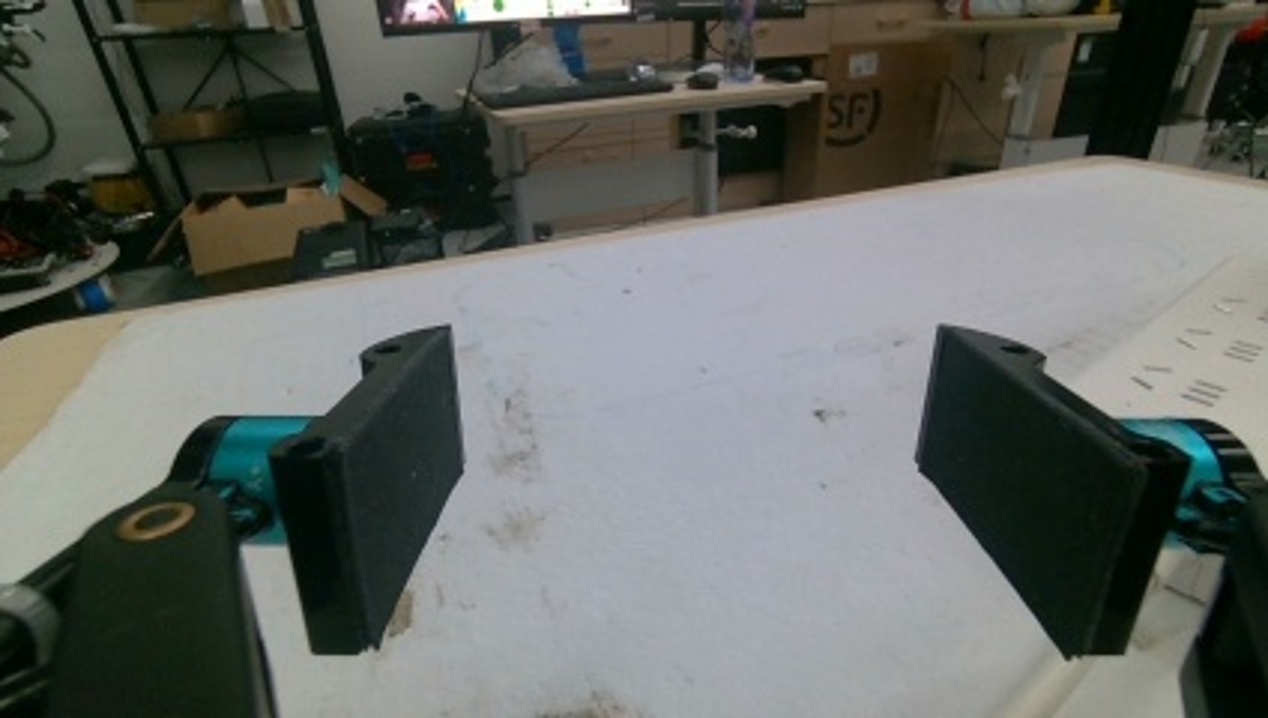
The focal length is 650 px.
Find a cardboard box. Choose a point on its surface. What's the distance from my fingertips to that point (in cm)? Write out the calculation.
Where the fingertips would meet: pixel (689, 402), depth ≈ 11.4 cm
Cardboard box: pixel (859, 133), depth ≈ 257.6 cm
Ahead = object depth − fingertip depth = 257.6 − 11.4 = 246.2 cm
Right of the fingertips ≈ 88.6 cm
Down from the fingertips ≈ -90.7 cm
Total distance = √(ahead² + right² + down²) = √(246.2² + 88.6² + (-90.7)²) = 276.9 cm
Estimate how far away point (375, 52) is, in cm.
276.7
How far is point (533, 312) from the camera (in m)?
0.360
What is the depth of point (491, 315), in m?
0.360
